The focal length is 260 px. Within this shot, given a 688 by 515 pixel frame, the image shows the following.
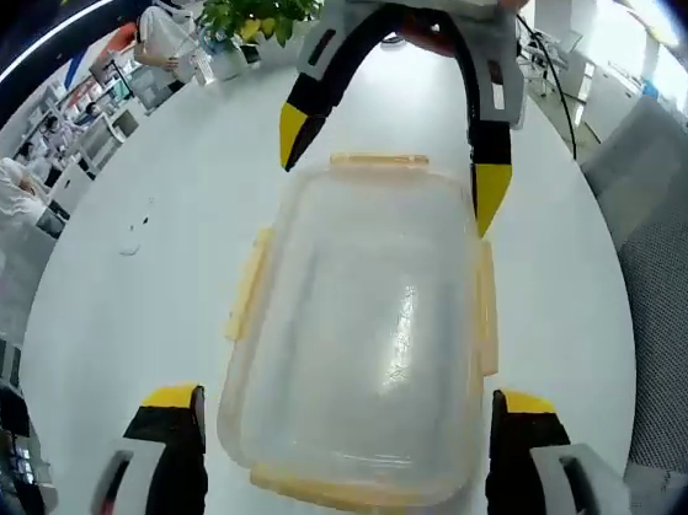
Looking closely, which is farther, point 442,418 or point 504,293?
point 504,293

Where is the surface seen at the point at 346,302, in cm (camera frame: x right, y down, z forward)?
(0.2, 3.3, 18.5)

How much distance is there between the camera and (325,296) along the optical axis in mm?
191

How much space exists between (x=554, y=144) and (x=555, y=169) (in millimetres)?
69

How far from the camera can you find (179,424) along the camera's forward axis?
61 millimetres

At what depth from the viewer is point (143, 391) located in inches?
6.70

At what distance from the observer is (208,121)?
43.9cm

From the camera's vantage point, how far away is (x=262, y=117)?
0.378m

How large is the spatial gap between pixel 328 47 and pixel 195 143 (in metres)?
0.394

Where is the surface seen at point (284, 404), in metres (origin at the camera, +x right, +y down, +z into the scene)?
(-0.040, 0.097, 0.149)

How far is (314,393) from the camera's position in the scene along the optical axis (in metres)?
0.151

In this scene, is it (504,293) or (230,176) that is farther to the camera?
(230,176)

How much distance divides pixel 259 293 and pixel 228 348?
5.2cm

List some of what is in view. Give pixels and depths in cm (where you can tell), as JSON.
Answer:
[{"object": "potted green plant", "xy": [264, 6]}, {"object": "broad white table", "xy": [147, 213], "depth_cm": 31.1}]

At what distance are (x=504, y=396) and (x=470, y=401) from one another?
2.50 inches

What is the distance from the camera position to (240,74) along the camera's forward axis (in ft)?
2.010

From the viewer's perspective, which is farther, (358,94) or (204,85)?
(204,85)

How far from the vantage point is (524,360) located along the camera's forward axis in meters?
0.139
